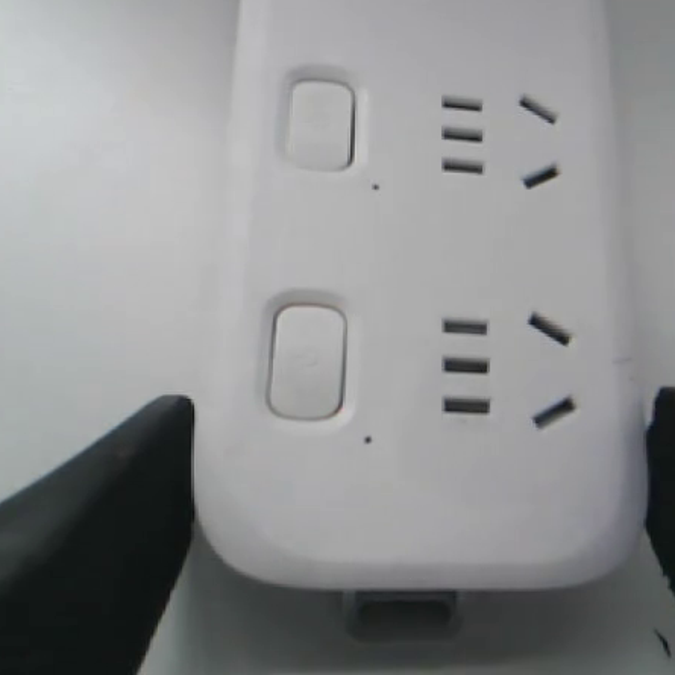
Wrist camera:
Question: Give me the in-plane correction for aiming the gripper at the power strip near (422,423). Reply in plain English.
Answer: Move 0.0 centimeters to the left and 1.0 centimeters up.

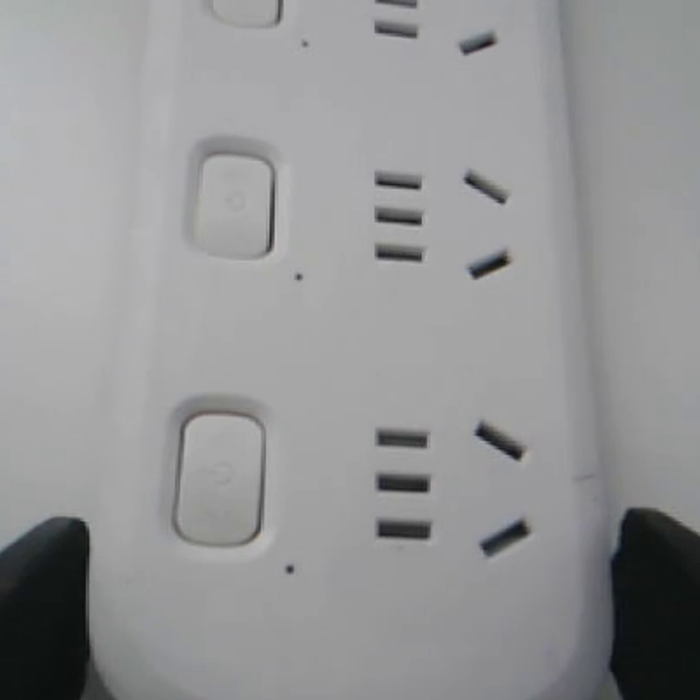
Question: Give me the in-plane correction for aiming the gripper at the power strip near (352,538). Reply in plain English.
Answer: Move 0.0 centimeters to the left and 1.2 centimeters up.

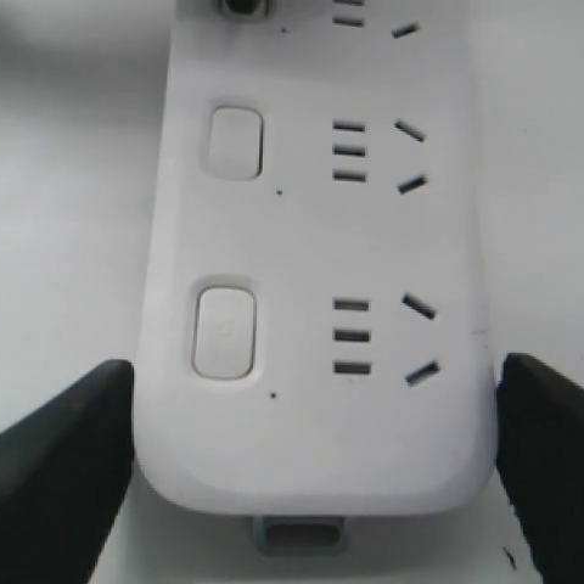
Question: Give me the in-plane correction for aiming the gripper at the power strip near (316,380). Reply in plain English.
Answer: Move 0.0 centimeters to the left and 1.1 centimeters up.

